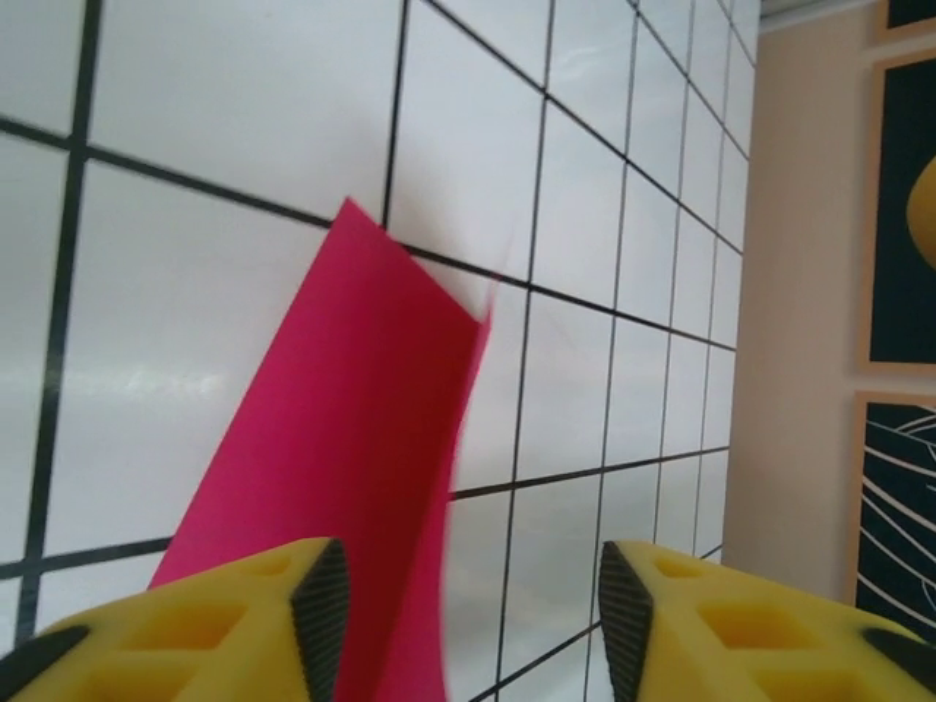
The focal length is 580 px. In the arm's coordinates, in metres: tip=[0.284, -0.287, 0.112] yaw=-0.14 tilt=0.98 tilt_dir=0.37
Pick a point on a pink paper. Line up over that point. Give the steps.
Pink paper: pixel (337, 446)
Where the gripper would land: (170, 467)
Gap right in the image ≈ 0.058 m
Gap up in the image ≈ -0.003 m
Image right, in the arm's axes = (cos(yaw), sin(yaw)) = (cos(-0.14), sin(-0.14)) = (0.990, -0.140)
Image up, in the arm's axes = (-sin(yaw), cos(yaw)) = (0.140, 0.990)
Move = gap right × image right + gap up × image up = 0.058 × (0.990, -0.140) + (-0.003) × (0.140, 0.990) = (0.057, -0.011) m
Goal = tip + move = (0.284, -0.287) + (0.057, -0.011) = (0.341, -0.298) m
Length of the move = √(0.057² + (-0.011)²) = 0.058 m
Lined up to begin with (within 0.02 m)? 0.058 ≥ 0.02, so no
